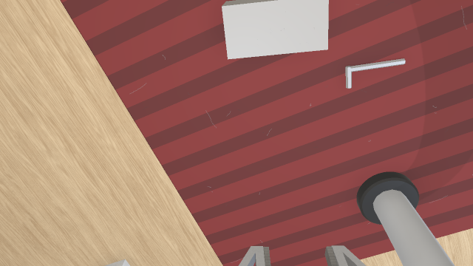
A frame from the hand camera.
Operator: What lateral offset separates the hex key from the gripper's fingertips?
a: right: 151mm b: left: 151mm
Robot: a: right: 151mm
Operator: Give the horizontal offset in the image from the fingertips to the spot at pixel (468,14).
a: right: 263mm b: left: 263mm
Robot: a: right: 263mm
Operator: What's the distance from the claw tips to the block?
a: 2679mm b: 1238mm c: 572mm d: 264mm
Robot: d: 264mm
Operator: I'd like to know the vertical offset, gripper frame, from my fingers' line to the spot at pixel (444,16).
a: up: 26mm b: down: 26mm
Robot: a: up: 26mm
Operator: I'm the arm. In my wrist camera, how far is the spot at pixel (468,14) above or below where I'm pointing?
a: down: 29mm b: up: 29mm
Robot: b: up: 29mm
